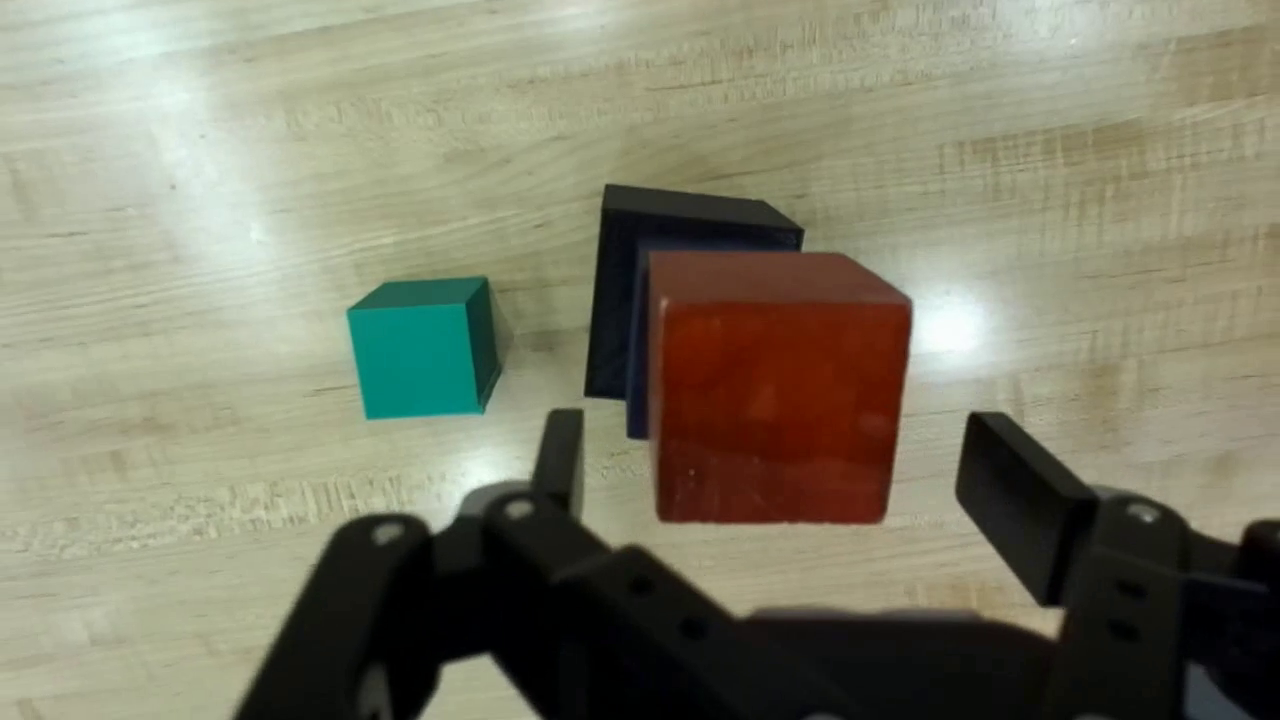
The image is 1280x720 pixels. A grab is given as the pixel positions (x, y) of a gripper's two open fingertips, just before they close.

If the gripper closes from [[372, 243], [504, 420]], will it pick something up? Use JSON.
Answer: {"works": true}

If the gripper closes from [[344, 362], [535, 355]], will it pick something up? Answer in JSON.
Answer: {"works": true}

